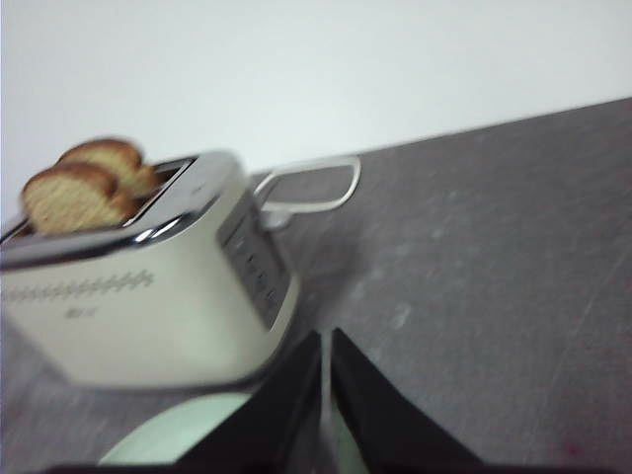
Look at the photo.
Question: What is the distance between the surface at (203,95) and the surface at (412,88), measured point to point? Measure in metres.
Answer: Straight line: 0.363 metres.

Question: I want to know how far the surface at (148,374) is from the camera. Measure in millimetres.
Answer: Roughly 405 millimetres from the viewpoint.

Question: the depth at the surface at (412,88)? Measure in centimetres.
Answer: About 70.3 centimetres.

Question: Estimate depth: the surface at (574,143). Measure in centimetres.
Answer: 57.9 centimetres or so.

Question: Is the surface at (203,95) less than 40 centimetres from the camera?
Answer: No.

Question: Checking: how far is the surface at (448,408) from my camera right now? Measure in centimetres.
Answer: It's roughly 33.0 centimetres from the lens.

